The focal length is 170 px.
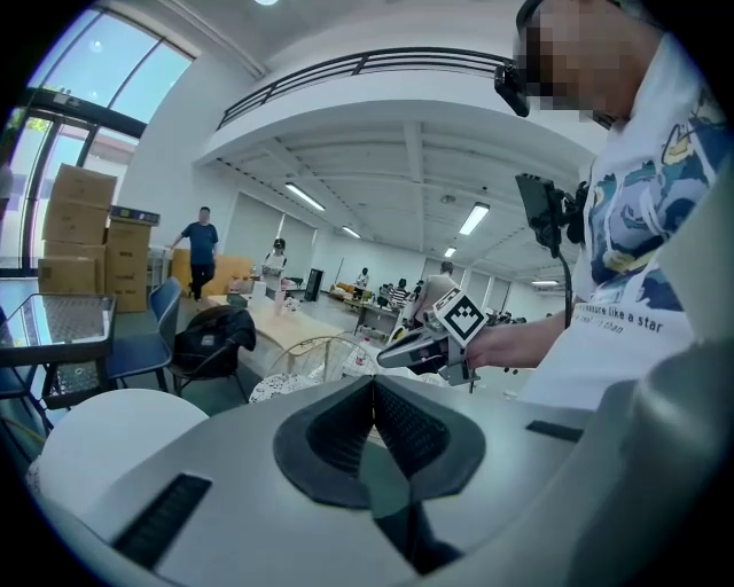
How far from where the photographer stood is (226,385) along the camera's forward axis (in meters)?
1.127

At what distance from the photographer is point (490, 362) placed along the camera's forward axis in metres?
0.257

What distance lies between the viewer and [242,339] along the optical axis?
801 mm

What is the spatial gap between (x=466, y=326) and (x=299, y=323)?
171.5 centimetres

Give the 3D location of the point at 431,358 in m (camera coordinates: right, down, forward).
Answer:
(0.106, 0.110, 0.275)

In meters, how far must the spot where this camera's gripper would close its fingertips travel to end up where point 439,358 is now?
0.211

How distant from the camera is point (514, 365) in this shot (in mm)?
247

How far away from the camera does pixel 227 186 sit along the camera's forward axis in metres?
3.079

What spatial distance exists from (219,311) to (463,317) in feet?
4.608

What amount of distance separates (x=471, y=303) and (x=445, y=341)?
2.90 inches

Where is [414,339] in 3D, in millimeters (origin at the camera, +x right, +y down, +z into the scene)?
(88, 90, 323)

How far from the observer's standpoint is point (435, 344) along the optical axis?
26.6 cm

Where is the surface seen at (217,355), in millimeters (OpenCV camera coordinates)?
(-769, 317, 686)

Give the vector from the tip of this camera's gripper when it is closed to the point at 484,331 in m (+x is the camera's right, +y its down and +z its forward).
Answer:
(0.190, 0.013, 0.153)

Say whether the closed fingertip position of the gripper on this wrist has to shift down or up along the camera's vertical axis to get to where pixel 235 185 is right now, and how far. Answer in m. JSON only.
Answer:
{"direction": "up", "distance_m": 2.731}

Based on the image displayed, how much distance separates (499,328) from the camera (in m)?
0.266

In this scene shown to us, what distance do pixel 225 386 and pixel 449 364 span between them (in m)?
1.725

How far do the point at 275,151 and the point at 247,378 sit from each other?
3.147 meters

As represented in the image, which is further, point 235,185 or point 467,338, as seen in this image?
point 235,185

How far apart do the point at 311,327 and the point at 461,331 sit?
1.671m

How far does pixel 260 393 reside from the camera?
0.616m

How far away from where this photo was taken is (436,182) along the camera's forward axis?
7.648ft

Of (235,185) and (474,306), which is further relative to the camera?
(235,185)
